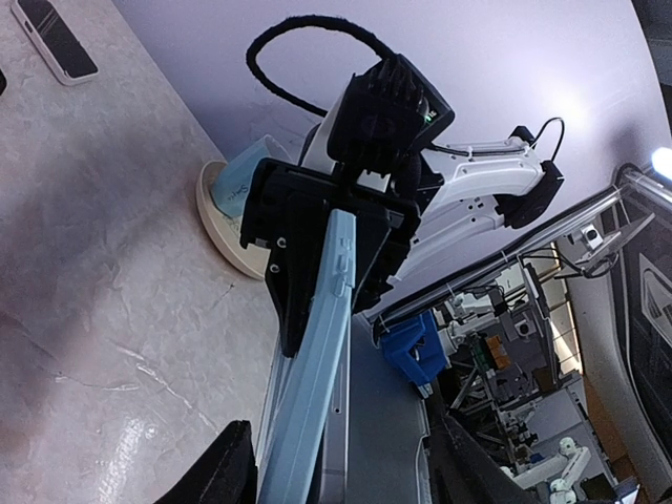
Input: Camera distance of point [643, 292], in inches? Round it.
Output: 126 inches
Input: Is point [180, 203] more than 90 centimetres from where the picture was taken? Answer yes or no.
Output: no
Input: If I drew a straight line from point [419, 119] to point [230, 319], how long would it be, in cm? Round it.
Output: 34 centimetres
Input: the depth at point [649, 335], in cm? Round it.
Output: 342 centimetres
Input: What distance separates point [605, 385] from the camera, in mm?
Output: 3999 millimetres
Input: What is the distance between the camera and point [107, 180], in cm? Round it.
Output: 33 centimetres
